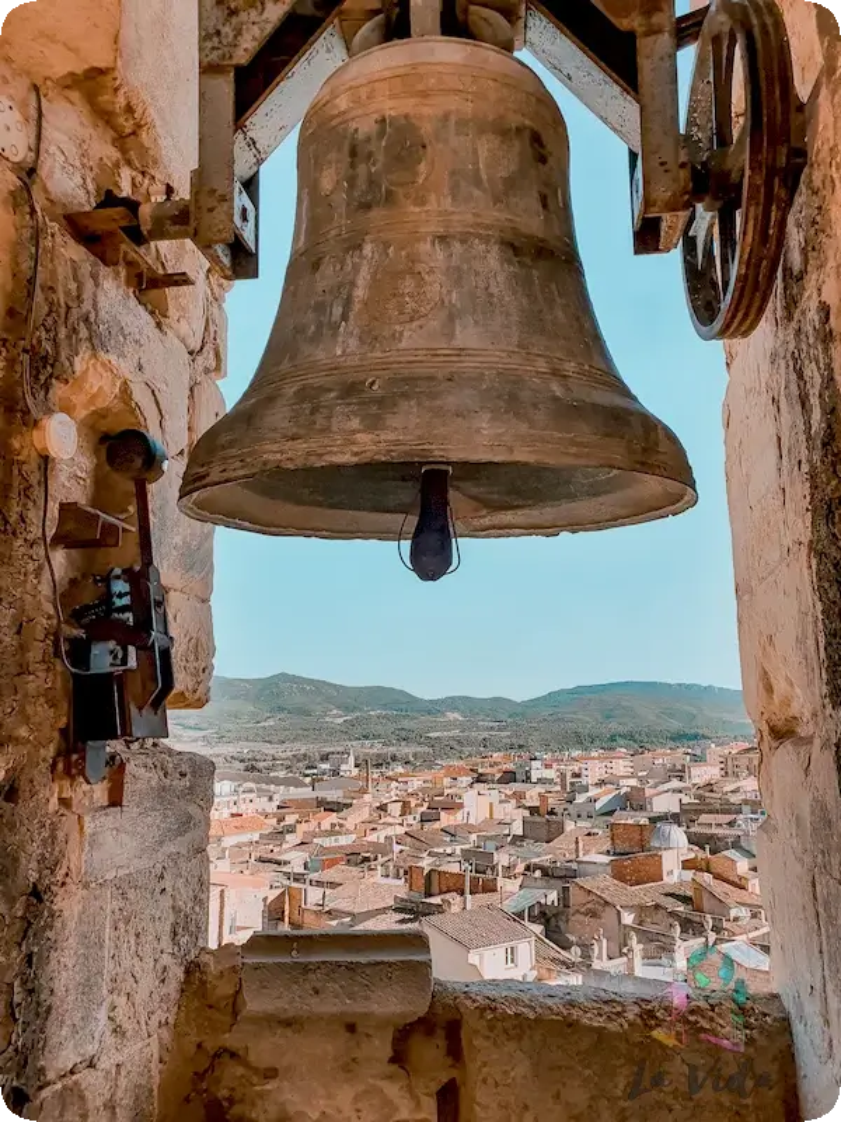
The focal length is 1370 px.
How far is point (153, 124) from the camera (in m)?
3.13
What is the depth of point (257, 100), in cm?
280.1
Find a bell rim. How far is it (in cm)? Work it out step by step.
Pixel: (460, 526)
Opposite edges: (187, 514), (695, 501)
Size in pixels = sqrt((695 - 187)**2 + (514 - 501)**2) = 508 px
Actual size ~ 109.3 cm
Distance from the camera = focal length * actual size / size in pixels = 1370 * 109.3 / 508 = 294.8 cm
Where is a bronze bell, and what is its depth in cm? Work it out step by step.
Pixel: (433, 324)
Opposite edges: (433, 38), (459, 530)
Size in pixels = sqrt((459 - 433)**2 + (530 - 38)**2) = 493 px
Actual size ~ 92.6 cm
Distance from the camera = focal length * actual size / size in pixels = 1370 * 92.6 / 493 = 257.3 cm
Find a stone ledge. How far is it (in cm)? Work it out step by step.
Pixel: (337, 975)
Opposite edges: (243, 975), (431, 976)
Size in pixels = sqrt((431 - 243)**2 + (976 - 975)**2) = 188 px
Actual size ~ 42.4 cm
Distance from the camera = focal length * actual size / size in pixels = 1370 * 42.4 / 188 = 309.0 cm
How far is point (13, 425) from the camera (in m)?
2.69
